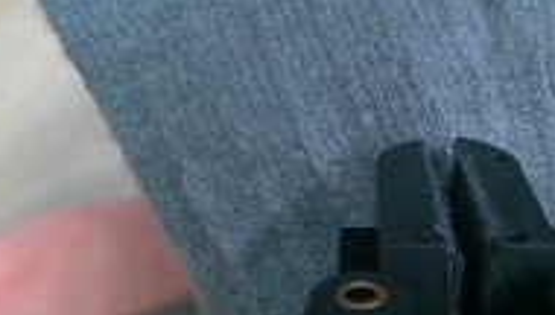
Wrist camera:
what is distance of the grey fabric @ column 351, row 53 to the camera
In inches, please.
Estimated at 5.0 in.
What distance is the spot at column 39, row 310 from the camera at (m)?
0.187 m.
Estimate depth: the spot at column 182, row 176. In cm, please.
Estimated at 13.2 cm.
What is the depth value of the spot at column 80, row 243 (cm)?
The depth is 18.9 cm.
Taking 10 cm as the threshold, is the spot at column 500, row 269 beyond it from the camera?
No
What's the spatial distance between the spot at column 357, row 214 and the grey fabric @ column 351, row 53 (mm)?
My estimate is 33 mm.
